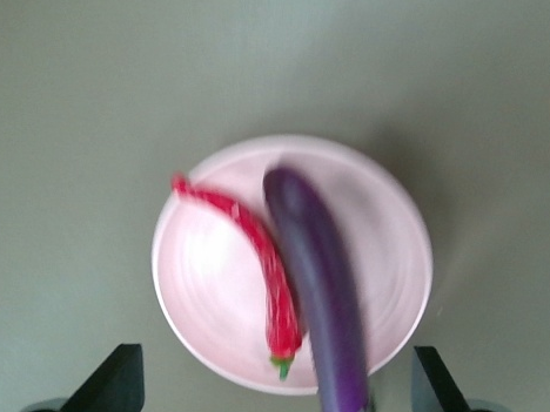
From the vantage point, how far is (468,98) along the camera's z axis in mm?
296

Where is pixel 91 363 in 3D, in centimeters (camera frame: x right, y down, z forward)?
(-15.6, 13.4, 40.5)

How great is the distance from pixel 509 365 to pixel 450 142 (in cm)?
19.1

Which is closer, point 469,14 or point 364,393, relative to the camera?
point 469,14

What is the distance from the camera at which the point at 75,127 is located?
33.9 centimetres

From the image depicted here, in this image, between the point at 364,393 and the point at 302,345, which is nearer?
the point at 364,393

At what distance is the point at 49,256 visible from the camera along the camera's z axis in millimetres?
376

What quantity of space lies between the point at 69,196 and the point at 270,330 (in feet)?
0.60

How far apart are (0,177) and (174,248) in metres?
0.14

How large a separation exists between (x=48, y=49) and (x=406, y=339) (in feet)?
1.07

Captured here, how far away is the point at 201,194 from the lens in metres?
0.31

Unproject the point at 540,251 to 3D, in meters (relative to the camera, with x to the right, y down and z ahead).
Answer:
(0.196, 0.034, 0.324)

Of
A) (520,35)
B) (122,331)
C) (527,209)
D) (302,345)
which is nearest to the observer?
(520,35)

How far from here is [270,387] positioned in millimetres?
364

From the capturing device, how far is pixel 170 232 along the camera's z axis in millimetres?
338

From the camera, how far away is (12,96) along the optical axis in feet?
1.11

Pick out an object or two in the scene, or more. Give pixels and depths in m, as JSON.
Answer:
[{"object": "eggplant", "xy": [322, 296], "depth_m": 0.313}, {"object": "chili", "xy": [277, 291], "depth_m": 0.326}, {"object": "pink plate", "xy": [205, 296], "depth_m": 0.360}]

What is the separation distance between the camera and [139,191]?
0.35m
